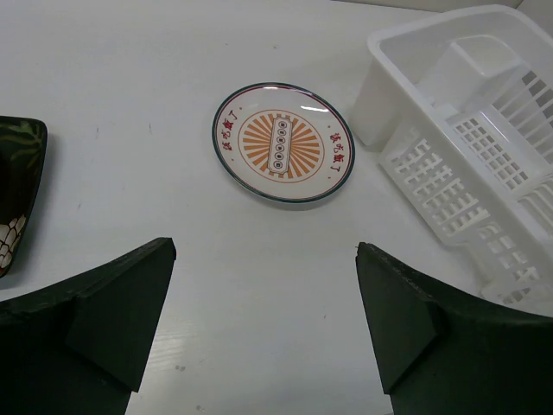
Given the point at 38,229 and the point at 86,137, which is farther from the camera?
the point at 86,137

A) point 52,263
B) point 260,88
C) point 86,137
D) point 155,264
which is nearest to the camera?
point 155,264

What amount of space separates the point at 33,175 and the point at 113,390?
0.355m

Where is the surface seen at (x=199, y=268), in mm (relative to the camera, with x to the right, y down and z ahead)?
(-87, 65, 382)

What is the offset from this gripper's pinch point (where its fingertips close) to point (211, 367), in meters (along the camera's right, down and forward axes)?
(-0.060, 0.142, 0.192)

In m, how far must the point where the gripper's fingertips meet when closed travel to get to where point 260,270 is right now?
0.253

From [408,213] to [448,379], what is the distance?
1.430 ft

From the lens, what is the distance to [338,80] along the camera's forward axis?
567 mm

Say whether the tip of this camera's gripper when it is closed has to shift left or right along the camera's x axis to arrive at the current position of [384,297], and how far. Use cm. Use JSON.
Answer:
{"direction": "right", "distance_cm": 4.1}

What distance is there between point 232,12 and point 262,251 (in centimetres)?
43.4

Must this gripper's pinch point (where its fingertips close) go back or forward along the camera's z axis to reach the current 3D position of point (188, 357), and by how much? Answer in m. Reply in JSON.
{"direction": "forward", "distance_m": 0.191}

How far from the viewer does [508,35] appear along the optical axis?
0.519 metres

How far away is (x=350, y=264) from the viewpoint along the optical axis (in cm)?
42.5

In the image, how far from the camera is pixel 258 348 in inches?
14.13

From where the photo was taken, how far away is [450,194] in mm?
407

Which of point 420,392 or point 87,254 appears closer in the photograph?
point 420,392

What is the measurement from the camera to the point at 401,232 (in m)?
0.463

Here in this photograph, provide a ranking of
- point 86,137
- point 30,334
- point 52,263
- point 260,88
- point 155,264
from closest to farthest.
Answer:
1. point 30,334
2. point 155,264
3. point 52,263
4. point 86,137
5. point 260,88

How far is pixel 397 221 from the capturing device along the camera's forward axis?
0.468 m

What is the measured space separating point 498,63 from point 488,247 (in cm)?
30.4

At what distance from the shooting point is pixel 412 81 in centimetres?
54.2

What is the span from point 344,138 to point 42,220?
395mm

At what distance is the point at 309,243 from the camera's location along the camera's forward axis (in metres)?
0.425

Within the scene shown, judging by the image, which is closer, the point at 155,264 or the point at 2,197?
the point at 155,264

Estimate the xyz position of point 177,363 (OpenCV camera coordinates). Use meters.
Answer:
(-0.099, 0.152, 0.336)

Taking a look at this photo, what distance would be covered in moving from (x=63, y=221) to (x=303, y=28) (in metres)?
0.501

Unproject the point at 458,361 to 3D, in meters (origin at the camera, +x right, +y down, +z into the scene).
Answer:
(0.036, 0.030, 0.066)
